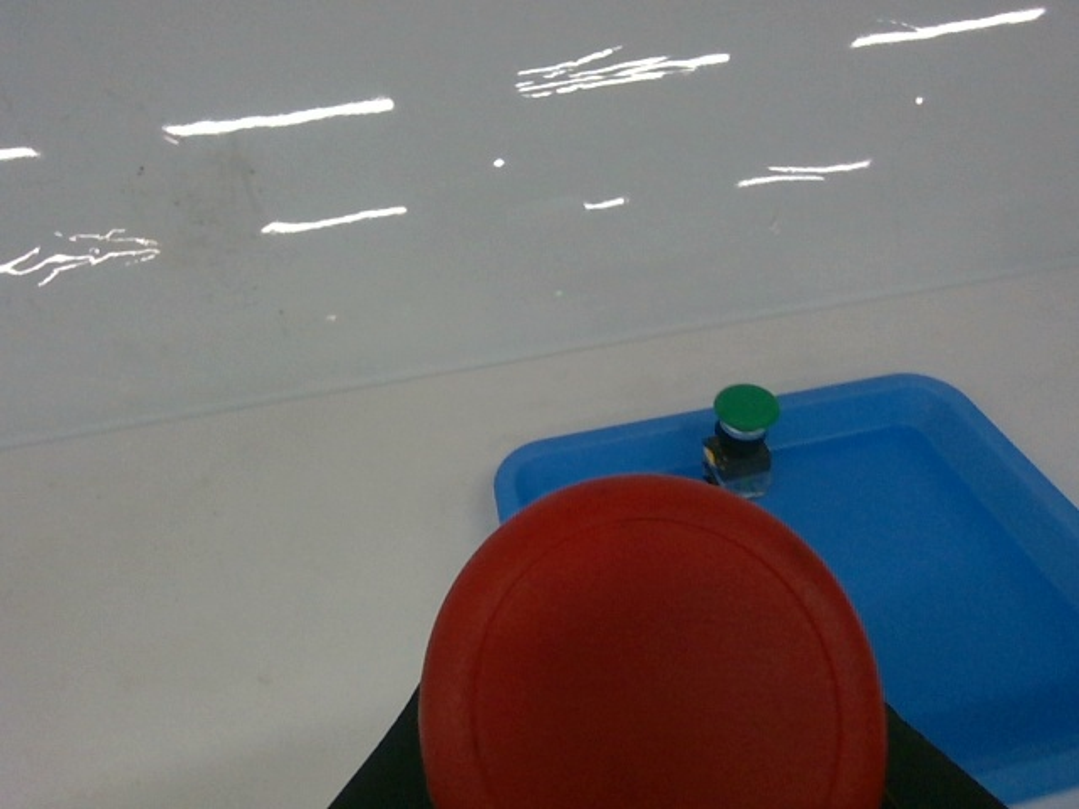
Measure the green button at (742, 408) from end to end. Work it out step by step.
Actual span ≈ 3.7 cm
Endpoints: (715, 408), (779, 408)
Span in pixels = 779 - 715 = 64 px
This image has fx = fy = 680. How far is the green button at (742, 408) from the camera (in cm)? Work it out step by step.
Distance from the camera = focal length * actual span / span in pixels = 680 * 3.7 / 64 = 39.3 cm
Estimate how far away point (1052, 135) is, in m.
0.603
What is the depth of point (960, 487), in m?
0.444
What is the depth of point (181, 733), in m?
0.363
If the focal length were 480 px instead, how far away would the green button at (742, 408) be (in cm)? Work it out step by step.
Distance from the camera = focal length * actual span / span in pixels = 480 * 3.7 / 64 = 27.8 cm
